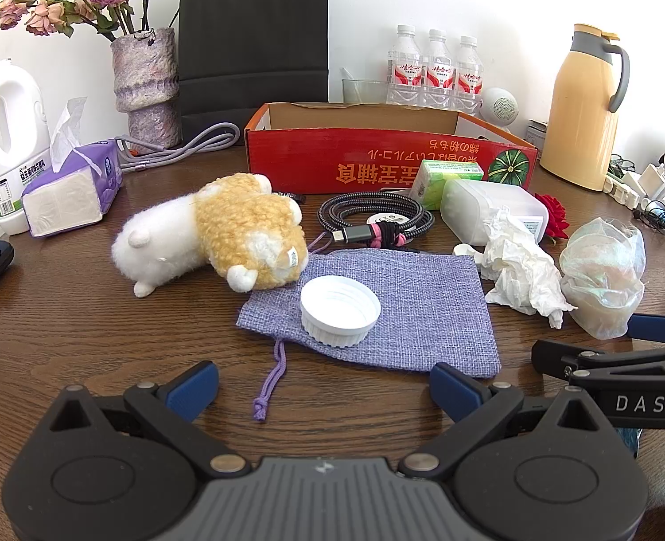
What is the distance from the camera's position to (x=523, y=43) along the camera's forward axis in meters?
0.498

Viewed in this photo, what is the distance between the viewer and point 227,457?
59mm

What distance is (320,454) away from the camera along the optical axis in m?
0.123

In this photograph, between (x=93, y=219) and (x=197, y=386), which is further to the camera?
(x=93, y=219)

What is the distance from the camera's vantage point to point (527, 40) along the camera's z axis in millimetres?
492

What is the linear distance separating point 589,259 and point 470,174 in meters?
0.145

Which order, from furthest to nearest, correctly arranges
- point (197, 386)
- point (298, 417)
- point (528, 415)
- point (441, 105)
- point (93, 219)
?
point (441, 105)
point (93, 219)
point (298, 417)
point (197, 386)
point (528, 415)

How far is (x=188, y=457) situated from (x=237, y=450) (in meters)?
0.076

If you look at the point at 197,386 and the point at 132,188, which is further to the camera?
the point at 132,188

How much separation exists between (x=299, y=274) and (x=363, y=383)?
0.245 feet

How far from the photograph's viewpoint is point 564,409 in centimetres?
6.9

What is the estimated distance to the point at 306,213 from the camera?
0.988ft

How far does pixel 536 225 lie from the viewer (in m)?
0.249

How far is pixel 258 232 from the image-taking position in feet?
0.544

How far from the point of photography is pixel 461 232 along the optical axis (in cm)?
26.3

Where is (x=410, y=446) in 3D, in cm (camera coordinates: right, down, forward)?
(3.4, 7.5, 12.6)

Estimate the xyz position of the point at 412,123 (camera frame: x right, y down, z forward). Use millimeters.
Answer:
(134, -245, 504)

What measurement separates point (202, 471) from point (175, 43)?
66.0cm

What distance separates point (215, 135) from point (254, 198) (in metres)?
0.392

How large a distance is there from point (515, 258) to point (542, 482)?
0.600ft

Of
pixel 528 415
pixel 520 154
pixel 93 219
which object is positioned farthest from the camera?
pixel 520 154

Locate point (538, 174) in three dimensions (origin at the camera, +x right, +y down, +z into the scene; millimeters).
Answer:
(362, -173, 484)

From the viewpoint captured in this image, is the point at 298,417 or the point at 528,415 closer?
the point at 528,415
